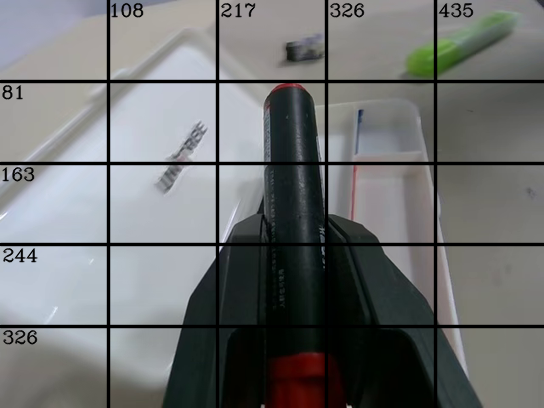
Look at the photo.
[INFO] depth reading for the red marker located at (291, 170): 0.10 metres
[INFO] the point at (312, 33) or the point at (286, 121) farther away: the point at (312, 33)
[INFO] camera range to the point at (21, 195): 0.11 metres
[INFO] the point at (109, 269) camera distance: 0.12 metres
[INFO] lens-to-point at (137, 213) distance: 0.13 metres
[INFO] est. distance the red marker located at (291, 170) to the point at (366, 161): 0.09 metres
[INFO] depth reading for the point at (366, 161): 0.18 metres
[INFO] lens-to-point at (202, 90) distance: 0.19 metres
